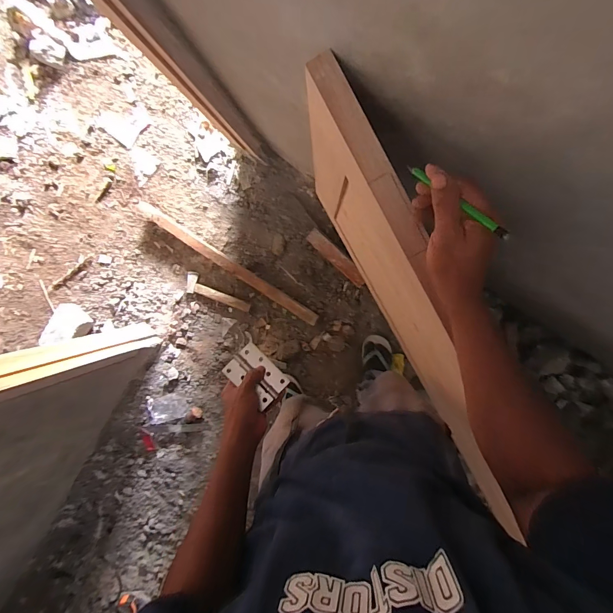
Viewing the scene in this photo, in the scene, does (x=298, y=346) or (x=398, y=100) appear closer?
(x=398, y=100)

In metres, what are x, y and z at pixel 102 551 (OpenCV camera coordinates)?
(-0.872, 1.046, 1.491)

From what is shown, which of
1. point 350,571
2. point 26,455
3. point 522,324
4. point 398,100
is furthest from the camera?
point 522,324

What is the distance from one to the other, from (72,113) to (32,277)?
723mm

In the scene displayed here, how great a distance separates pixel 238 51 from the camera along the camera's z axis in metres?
0.595

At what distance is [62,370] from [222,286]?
2.017ft

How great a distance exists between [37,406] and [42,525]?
2.671 feet

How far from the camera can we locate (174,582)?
40.6cm

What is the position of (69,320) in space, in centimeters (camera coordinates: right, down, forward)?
(-98.2, 5.8, 144.6)

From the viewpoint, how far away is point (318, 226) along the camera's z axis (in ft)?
4.367

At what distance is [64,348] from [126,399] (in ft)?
1.404

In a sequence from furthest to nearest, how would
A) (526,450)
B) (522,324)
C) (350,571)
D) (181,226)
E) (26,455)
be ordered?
(181,226) > (522,324) > (26,455) > (526,450) > (350,571)

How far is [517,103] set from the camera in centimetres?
30.0

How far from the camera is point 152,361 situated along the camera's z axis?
142.3cm

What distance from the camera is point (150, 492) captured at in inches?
57.88

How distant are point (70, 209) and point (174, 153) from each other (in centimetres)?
51.8

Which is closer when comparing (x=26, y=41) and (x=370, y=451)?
(x=370, y=451)

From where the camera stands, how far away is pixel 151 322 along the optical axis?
1.431m

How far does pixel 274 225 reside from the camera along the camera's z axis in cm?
137.0

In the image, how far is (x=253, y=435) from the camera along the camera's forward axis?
0.542 m

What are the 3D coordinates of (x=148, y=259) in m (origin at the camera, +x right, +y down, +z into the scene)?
(-0.651, -0.193, 1.441)

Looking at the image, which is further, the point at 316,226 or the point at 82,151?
the point at 82,151

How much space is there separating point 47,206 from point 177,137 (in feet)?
2.208
